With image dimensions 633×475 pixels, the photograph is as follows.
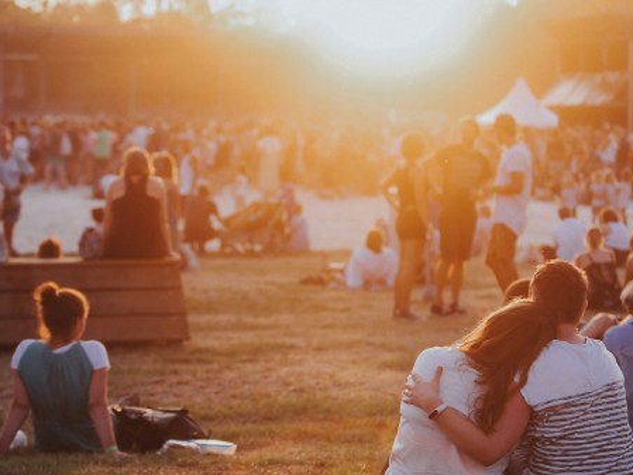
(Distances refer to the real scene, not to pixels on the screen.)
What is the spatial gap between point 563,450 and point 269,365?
6.95m

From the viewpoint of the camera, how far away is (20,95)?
2136 inches

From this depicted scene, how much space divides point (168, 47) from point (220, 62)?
14.1 ft

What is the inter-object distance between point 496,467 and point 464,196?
8.64 metres

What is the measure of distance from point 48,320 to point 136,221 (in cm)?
488

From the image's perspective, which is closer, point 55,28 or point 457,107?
point 55,28

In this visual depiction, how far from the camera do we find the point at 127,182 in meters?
12.1

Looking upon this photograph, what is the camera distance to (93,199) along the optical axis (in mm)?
36231

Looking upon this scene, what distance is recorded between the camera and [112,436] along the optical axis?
757 cm

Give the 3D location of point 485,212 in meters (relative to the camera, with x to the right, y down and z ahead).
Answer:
(2.61, -0.39, 20.93)

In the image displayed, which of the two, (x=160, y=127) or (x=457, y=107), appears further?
(x=457, y=107)

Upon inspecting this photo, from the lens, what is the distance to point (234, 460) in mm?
7457

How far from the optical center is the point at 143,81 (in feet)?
190

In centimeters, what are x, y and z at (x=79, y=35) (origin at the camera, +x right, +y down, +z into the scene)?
(-846, -720, 4909)

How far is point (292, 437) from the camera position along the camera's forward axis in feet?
28.1

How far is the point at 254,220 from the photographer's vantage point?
22.1 metres

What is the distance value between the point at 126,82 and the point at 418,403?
2109 inches

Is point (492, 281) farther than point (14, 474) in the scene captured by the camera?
Yes

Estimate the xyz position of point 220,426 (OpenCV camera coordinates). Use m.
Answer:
(-0.63, 1.25, 9.06)

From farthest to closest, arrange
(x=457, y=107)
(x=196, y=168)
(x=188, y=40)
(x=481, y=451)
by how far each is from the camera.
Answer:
1. (x=457, y=107)
2. (x=188, y=40)
3. (x=196, y=168)
4. (x=481, y=451)

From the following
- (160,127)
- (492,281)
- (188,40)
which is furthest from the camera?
(188,40)

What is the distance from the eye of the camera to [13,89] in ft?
178

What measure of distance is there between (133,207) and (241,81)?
45628 millimetres
